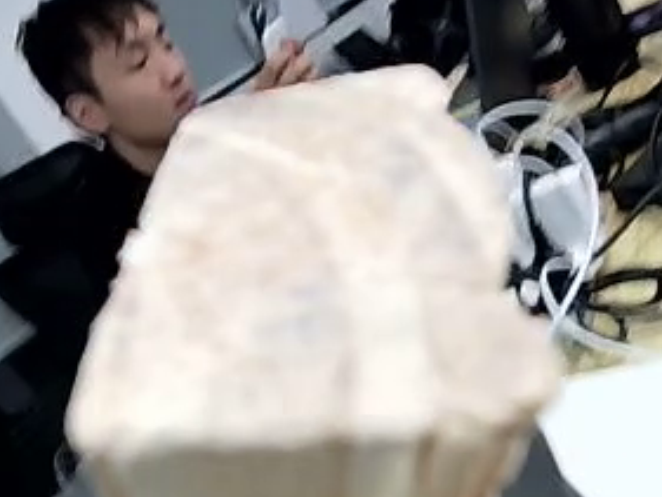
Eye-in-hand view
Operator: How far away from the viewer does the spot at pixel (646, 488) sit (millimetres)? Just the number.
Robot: 362
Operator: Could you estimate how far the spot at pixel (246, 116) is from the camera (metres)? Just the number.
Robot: 0.080
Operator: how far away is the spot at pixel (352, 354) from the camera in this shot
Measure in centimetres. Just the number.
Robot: 5.5
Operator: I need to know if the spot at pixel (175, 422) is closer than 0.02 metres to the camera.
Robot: no
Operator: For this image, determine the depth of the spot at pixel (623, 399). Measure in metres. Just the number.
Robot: 0.430
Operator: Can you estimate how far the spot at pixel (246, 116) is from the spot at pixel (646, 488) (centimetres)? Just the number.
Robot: 35.9
